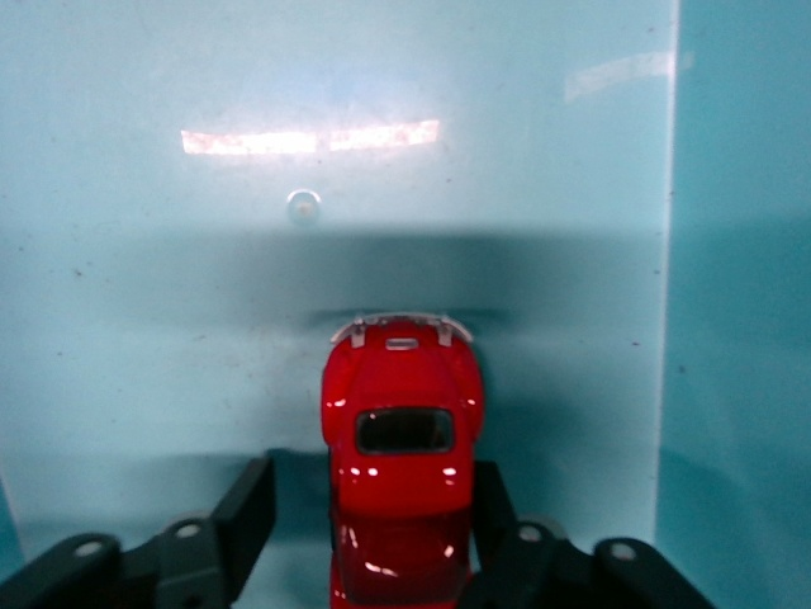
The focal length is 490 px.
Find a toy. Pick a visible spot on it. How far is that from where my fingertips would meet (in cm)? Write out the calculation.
Where the fingertips would meet: at (376, 485), depth ≈ 16.4 cm
Toy: at (403, 393), depth ≈ 12.1 cm
Forward = object depth − fingertip depth = 12.1 − 16.4 = -4.3 cm
Right of the fingertips ≈ 1.0 cm
Down from the fingertips ≈ -3.8 cm
Distance = √(forward² + right² + down²) = √((-4.3)² + 1.0² + (-3.8)²) = 5.8 cm
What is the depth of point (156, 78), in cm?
13.4
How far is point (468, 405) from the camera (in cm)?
13.2
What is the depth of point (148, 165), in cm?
13.9
